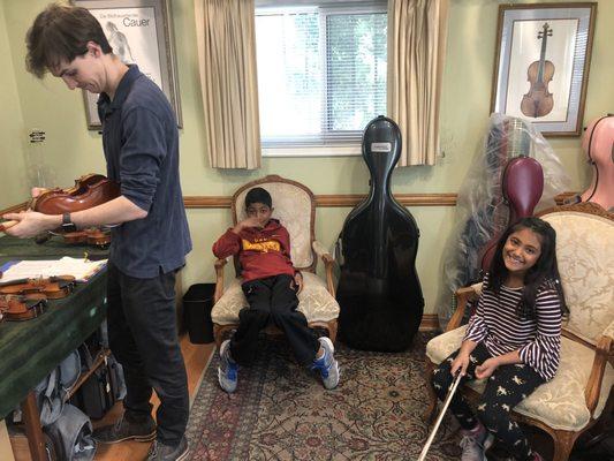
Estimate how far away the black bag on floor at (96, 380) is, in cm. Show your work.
Edge pixels: (109, 352), (69, 402)
Actual span ≈ 27.1 cm
Apparent span = √((109 − 69)² + (402 − 352)²) = 64 px
Focal length ≈ 480 px
Depth = focal length × actual span ÷ apparent span = 480 × 27.1 ÷ 64 = 203.2 cm
